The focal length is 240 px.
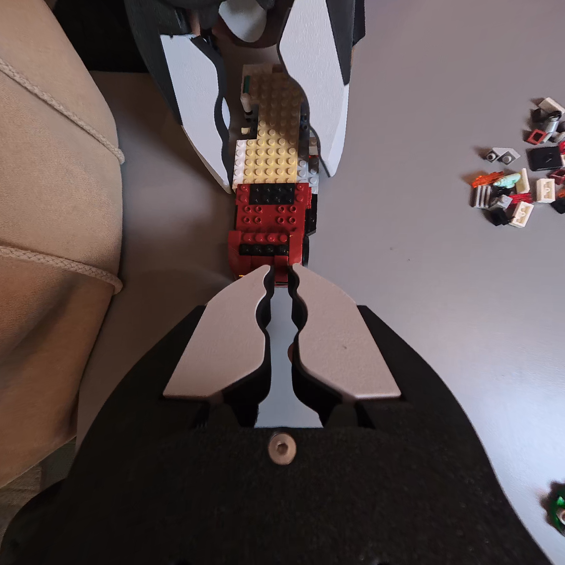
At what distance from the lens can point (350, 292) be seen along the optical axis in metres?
0.177

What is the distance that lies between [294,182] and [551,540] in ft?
0.899

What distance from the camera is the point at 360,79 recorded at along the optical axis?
198mm

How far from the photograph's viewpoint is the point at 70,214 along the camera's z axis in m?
0.162

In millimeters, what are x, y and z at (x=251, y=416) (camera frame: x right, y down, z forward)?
(-22, 97, 172)

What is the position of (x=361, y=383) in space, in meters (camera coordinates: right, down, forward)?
(0.022, 0.028, 0.067)

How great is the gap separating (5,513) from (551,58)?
6.228 ft

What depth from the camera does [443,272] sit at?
170mm

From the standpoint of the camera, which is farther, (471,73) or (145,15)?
(471,73)

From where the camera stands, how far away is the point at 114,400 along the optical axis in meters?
0.062

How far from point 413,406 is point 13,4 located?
302mm

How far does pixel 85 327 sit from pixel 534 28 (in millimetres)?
418

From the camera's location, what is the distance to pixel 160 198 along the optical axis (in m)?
0.210

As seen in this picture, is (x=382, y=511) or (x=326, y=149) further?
(x=326, y=149)

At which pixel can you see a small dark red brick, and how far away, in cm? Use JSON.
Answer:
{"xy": [281, 276], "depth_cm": 15.1}

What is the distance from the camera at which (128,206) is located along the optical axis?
21.3 centimetres

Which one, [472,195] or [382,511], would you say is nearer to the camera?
[382,511]

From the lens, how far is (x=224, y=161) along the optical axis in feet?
0.555
